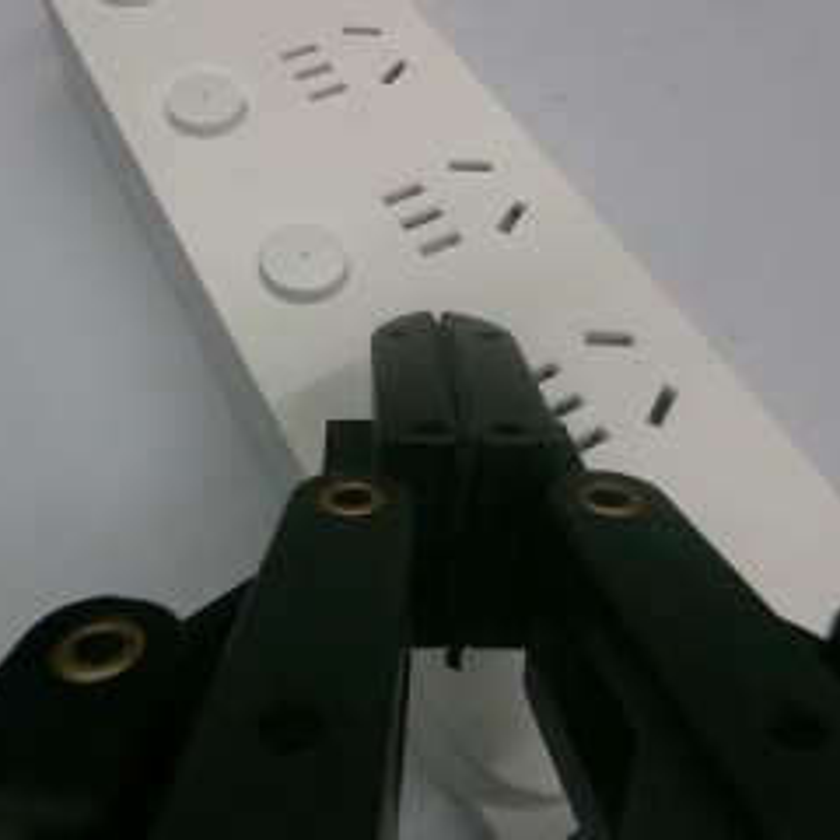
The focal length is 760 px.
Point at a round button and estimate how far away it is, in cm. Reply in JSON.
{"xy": [306, 257], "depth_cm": 12.3}
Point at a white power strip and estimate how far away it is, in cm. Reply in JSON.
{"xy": [351, 201], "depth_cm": 13.2}
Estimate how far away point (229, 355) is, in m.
0.127
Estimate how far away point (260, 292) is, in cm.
12.3
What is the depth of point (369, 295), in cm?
12.3
